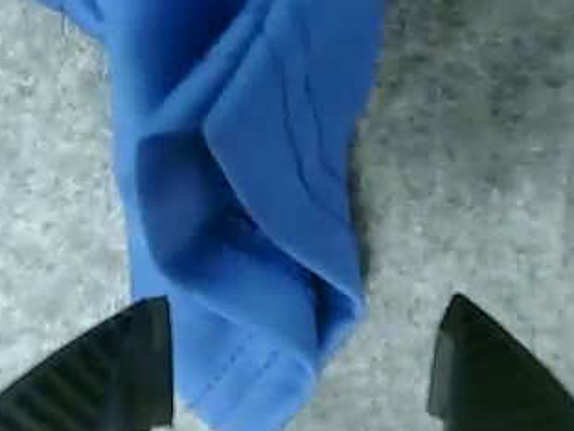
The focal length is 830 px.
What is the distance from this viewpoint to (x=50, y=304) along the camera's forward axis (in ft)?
0.541

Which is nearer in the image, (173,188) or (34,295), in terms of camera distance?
(173,188)

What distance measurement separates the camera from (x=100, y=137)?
153 mm

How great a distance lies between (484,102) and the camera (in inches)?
5.87

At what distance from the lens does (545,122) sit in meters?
0.150

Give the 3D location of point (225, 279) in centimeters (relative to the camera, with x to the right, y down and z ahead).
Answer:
(-1.0, 1.0, 13.5)

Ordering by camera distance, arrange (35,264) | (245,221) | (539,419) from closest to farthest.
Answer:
(539,419) < (245,221) < (35,264)

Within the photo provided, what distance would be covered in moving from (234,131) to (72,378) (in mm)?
38

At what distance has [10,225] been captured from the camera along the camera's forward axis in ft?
0.523

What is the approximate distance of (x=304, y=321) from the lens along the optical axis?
0.465 ft

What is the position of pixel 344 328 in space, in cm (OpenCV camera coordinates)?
(1.0, 2.0, 14.9)

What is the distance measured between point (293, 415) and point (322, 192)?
0.046 metres

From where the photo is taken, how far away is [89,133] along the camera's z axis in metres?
0.153

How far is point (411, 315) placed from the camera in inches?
6.41

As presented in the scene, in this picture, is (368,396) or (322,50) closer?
(322,50)

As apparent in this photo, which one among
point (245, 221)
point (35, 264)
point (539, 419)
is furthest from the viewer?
point (35, 264)

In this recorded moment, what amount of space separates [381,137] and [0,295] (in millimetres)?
82

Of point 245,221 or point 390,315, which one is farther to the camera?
point 390,315

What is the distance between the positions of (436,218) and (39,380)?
0.080 metres

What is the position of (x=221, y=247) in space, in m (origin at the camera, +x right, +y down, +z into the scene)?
(-0.011, 0.005, 0.136)

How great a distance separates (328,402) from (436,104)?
6.4 cm

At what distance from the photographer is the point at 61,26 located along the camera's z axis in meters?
0.146

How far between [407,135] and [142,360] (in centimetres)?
6.5
